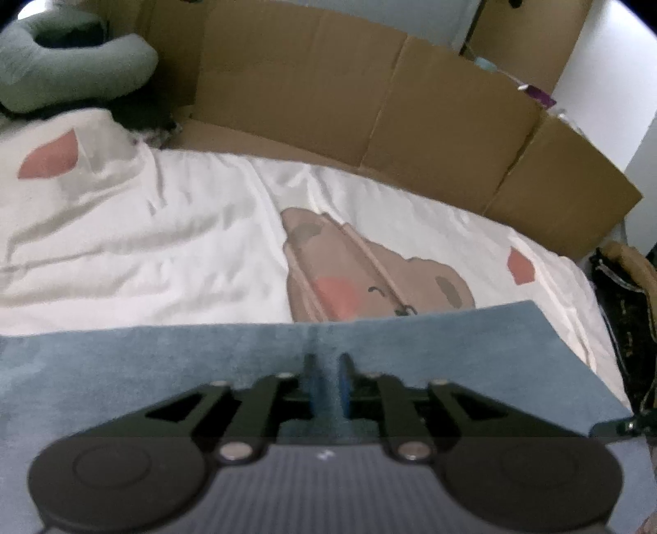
Query: Is the separation between the surface at x=128, y=173 and the camera under 20 inches? (yes/no)
Result: Yes.
Query: Is the separation between the cardboard wall at x=369, y=123 and the camera under 8 inches? (yes/no)
Result: No.
Query: Is the separation between the white bedsheet at x=164, y=229 and the camera under 3 inches? (yes/no)
Result: No.
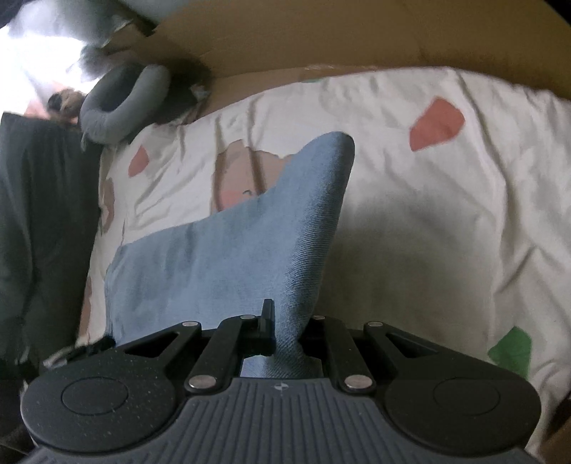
Query: Is the separation between the sheet at x=446, y=232 and the camera under 5 inches? (yes/no)
Result: No.
Query: Is the separation between the surface at x=181, y=304 and the camera under 8 inches? (yes/no)
Result: No.
Query: Is the separation between the surface at x=433, y=130 and the camera under 5.6 inches? (yes/no)
Result: No.
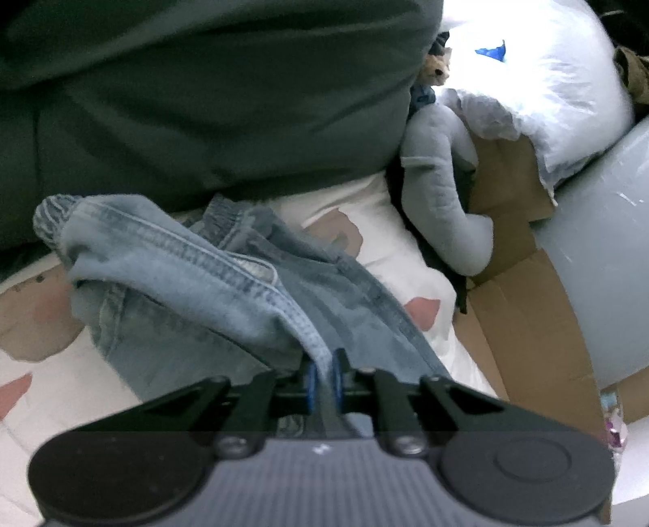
Query: Is the separation between the patterned bedsheet at x=390, y=227 and the camera under 40 inches? (yes/no)
Result: Yes.
Query: Is the separation between the grey neck pillow at x=438, y=195 and the camera under 40 inches? (yes/no)
Result: Yes.
Query: Is the separation between the surface at x=229, y=171 and the camera under 7 inches? (yes/no)
Result: No.
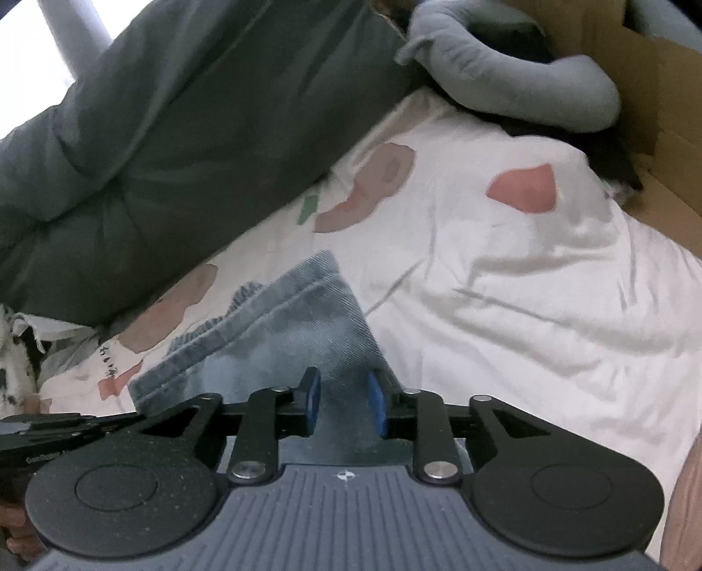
Query: Is the separation between the jeans at x=307, y=316 and the camera under 20 inches? (yes/no)
Result: Yes.
Query: Is the separation between the surface at x=434, y=531 and the camera under 1.1 inches? (yes/no)
Result: No.
Query: Is the separation between the surface at x=270, y=140 and the camera under 6 inches? (yes/no)
Result: No.
